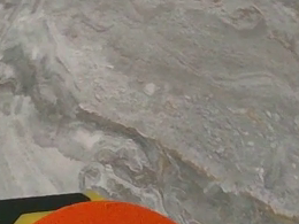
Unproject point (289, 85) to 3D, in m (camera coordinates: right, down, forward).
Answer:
(0.087, -0.017, 0.294)

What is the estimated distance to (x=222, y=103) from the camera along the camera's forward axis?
0.323m

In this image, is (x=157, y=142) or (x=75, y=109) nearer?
(x=157, y=142)

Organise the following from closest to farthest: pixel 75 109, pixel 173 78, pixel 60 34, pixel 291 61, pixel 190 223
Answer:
pixel 291 61 → pixel 190 223 → pixel 173 78 → pixel 75 109 → pixel 60 34

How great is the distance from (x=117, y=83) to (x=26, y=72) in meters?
0.146

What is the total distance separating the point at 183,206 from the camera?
0.330 metres

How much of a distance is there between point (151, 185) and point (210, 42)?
0.384 ft

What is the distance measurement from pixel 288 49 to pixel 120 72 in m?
0.148

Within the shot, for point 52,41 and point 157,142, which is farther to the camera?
point 52,41

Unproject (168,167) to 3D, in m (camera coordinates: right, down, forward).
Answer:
(0.013, 0.042, 0.344)

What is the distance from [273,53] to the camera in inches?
11.96

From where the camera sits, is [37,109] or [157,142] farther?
[37,109]

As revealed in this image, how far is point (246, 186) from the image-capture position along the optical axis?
0.301m

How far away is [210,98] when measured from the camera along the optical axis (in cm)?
33.0

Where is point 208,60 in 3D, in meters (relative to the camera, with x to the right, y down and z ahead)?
(0.042, -0.038, 0.336)

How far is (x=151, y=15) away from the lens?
0.380m

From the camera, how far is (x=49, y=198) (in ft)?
0.533

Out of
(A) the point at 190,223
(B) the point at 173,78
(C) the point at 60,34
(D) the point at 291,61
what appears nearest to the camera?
(D) the point at 291,61

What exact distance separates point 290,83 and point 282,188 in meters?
0.065

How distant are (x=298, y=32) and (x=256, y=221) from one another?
4.80 inches

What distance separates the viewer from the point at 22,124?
481 mm

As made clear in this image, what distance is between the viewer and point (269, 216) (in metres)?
0.289

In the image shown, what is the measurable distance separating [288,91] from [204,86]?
0.205ft
